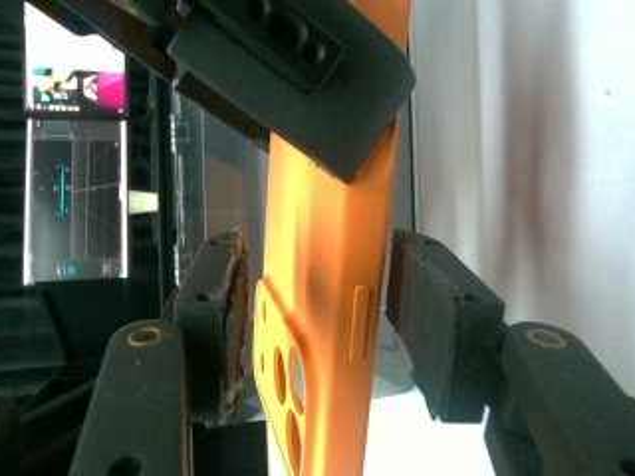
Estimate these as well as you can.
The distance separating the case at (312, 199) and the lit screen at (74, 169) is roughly 1.6 m.
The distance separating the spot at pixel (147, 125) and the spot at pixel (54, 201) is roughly 0.5 m.
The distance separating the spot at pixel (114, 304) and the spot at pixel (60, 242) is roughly 0.3 m.
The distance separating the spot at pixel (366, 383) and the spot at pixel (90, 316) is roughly 1.4 m.
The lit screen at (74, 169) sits 1.4 m from the camera.
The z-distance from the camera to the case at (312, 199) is 0.1 m.
